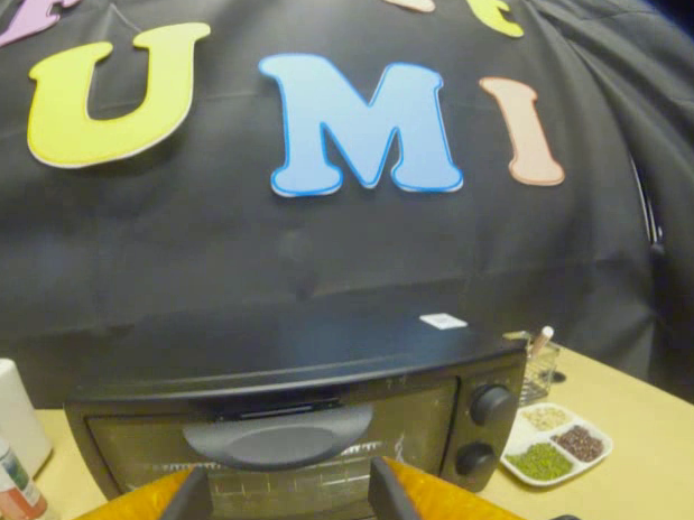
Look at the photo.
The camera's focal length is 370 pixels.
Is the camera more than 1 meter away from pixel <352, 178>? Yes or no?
No

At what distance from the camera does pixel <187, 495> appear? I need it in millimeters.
Approx. 94 millimeters

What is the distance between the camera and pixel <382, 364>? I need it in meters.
Approx. 0.227 meters

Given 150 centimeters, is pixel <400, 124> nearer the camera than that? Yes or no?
Yes

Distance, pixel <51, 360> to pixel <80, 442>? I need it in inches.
Approx. 16.3 inches

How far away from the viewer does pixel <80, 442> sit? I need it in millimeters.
Approx. 170 millimeters

